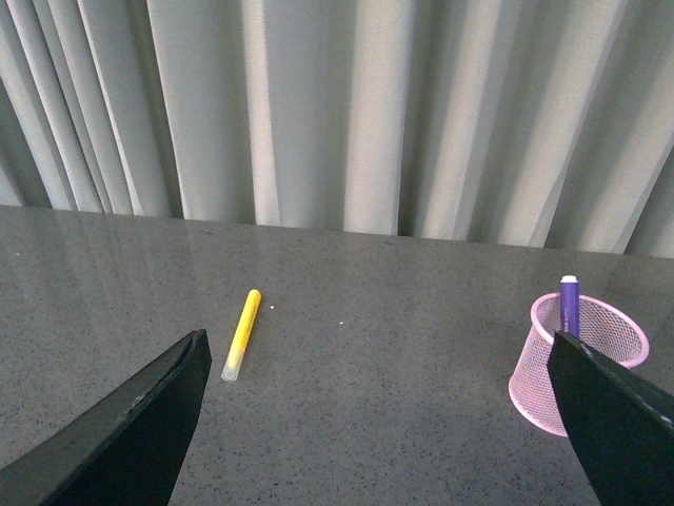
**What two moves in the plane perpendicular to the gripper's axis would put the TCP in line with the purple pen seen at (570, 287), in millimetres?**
195 mm right, then 133 mm down

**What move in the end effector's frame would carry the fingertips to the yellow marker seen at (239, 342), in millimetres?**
110 mm left, then 223 mm down, then 258 mm forward

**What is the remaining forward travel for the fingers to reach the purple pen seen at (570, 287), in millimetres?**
Roughly 225 mm

